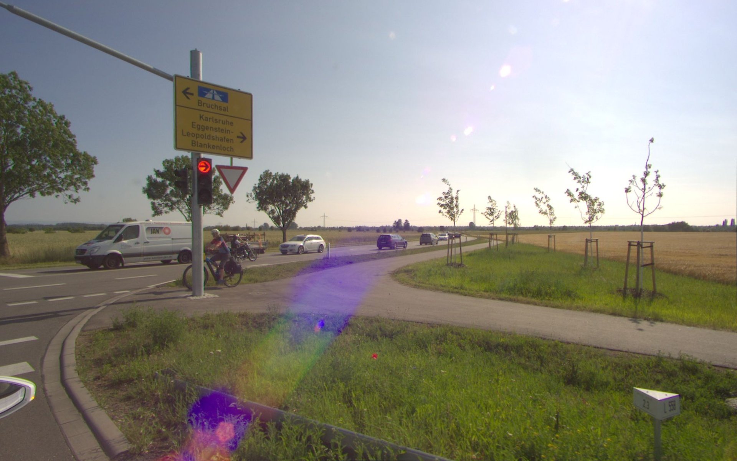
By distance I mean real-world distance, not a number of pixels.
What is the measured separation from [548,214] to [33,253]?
141 ft

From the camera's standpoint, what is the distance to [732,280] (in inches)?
625

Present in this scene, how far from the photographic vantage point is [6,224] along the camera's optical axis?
26.4 m

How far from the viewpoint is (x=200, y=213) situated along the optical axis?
128 feet

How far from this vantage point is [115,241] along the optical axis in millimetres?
18023

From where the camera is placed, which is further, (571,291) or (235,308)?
(571,291)

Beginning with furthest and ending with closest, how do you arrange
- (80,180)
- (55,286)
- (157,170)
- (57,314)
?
(157,170)
(80,180)
(55,286)
(57,314)

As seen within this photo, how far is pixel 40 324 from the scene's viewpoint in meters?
6.47

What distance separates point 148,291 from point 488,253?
2537cm

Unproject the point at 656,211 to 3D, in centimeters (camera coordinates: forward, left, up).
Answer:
(1258, -959, 82)

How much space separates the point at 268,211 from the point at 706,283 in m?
44.5

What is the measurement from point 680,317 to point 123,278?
55.1ft

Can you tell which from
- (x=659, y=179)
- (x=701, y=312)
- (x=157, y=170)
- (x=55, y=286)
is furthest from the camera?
(x=157, y=170)

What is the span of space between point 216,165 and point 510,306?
8.55 meters

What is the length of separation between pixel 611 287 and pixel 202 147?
14.8 meters

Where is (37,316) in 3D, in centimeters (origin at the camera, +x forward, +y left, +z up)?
(701, 617, -141)

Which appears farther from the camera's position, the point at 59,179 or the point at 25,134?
the point at 25,134

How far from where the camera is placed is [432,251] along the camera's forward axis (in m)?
35.1

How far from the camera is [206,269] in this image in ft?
36.0

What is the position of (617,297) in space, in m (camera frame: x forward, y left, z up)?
(11.87, -7.81, -1.83)

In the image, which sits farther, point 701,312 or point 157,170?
point 157,170

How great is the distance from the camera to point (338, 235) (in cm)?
7312

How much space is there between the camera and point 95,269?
55.4ft
